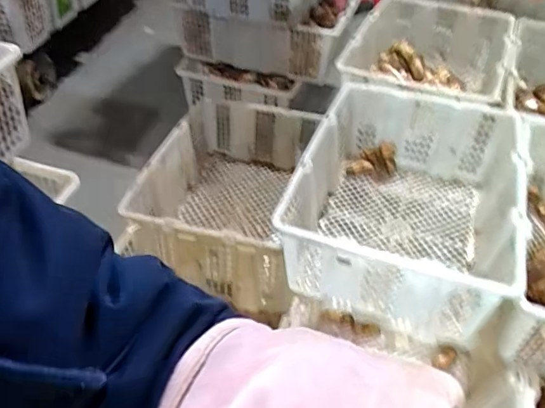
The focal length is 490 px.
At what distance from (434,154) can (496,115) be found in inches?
5.80

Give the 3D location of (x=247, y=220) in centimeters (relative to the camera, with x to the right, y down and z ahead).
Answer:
(-6.2, 4.1, 117.6)

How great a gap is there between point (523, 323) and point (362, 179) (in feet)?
1.516

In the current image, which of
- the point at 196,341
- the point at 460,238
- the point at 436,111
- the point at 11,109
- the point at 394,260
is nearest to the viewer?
the point at 196,341

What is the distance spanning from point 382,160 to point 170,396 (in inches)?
33.68

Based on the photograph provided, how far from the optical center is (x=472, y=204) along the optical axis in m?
0.982

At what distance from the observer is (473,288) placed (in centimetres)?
66.3

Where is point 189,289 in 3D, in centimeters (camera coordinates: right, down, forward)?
(-5.0, 5.1, 29.0)

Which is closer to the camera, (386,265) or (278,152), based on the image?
(386,265)

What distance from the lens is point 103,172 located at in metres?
1.375

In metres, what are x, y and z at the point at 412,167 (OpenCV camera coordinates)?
(0.319, -0.083, 1.105)

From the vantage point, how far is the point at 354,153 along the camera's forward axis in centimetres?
107.8

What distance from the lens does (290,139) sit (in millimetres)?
1319

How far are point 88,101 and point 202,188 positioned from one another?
0.604 metres

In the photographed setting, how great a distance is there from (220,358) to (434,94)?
3.014 feet

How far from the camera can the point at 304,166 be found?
2.745 feet

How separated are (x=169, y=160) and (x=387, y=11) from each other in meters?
0.723

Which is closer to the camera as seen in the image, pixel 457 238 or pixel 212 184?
pixel 457 238

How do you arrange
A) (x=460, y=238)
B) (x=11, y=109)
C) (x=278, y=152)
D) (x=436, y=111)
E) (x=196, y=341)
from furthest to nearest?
1. (x=278, y=152)
2. (x=436, y=111)
3. (x=460, y=238)
4. (x=11, y=109)
5. (x=196, y=341)

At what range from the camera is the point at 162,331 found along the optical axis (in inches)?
10.46

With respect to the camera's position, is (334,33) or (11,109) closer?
(11,109)

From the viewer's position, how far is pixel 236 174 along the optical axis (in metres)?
1.302

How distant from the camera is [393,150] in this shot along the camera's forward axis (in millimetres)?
1023
